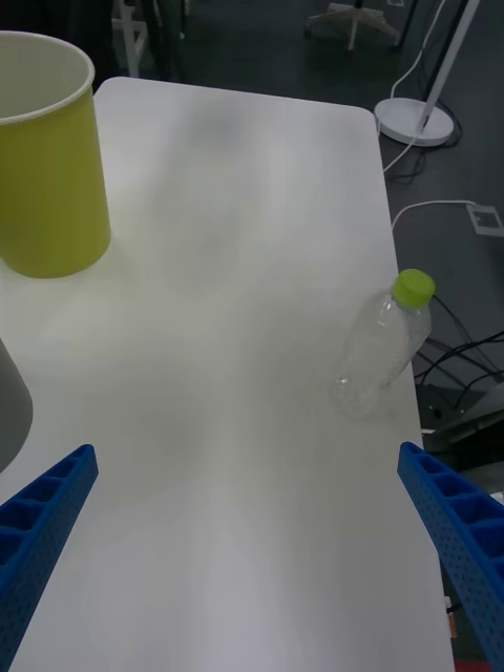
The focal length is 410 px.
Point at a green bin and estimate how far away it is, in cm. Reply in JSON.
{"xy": [47, 159], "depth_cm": 42.8}
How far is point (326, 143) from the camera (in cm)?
81.5
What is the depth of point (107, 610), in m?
0.357
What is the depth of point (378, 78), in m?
2.723
